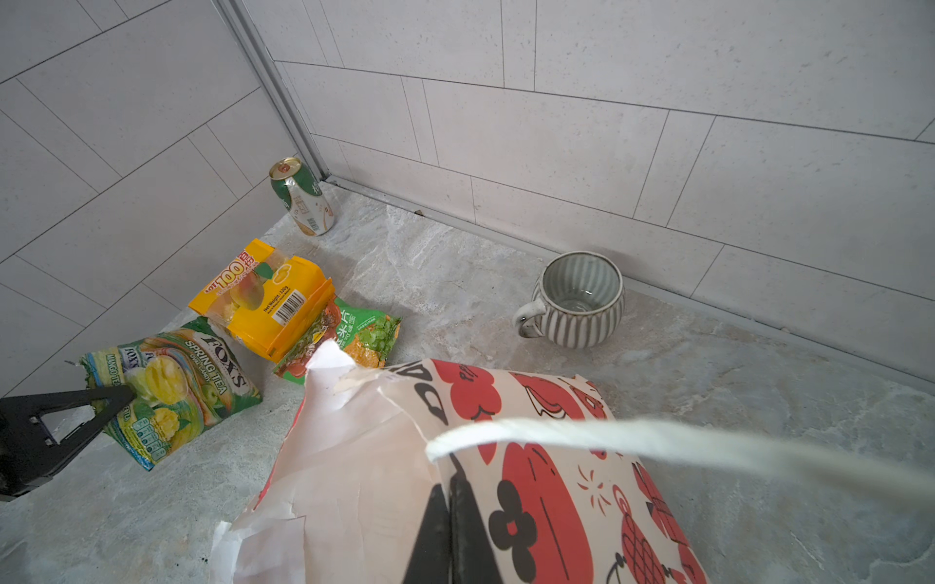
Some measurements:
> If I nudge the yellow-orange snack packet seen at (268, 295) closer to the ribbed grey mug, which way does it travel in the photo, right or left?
Right
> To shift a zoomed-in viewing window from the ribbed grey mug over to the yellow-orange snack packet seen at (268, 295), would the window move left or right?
Left
